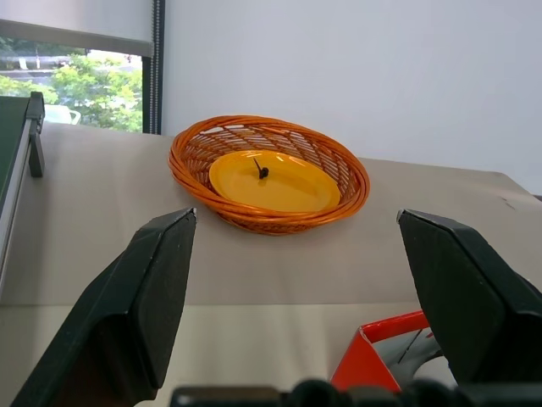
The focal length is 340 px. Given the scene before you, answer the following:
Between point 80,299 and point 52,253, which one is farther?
point 52,253

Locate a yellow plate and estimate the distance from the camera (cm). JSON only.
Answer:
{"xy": [271, 181], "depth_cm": 50.1}

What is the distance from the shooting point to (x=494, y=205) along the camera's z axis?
2.063 feet

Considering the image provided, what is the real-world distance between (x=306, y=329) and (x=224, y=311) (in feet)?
0.260

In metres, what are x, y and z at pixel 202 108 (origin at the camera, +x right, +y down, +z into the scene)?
(-0.147, -0.210, 0.730)

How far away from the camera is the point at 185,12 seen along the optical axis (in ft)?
2.071

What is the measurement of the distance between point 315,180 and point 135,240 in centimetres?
44.2

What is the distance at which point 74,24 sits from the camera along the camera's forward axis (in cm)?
57.7

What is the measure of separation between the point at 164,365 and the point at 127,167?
46.5cm

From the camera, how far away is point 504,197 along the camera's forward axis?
67.2 cm

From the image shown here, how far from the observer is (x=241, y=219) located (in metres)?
0.373

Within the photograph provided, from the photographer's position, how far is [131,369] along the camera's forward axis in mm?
65

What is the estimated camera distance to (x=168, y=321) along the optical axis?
0.077 m

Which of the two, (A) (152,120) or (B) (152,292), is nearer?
(B) (152,292)

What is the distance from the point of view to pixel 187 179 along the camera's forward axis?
389mm

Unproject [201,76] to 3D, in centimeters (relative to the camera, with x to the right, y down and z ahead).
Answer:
(-14.4, -26.8, 69.6)

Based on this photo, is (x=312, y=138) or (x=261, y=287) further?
(x=312, y=138)

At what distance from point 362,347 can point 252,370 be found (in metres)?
0.095
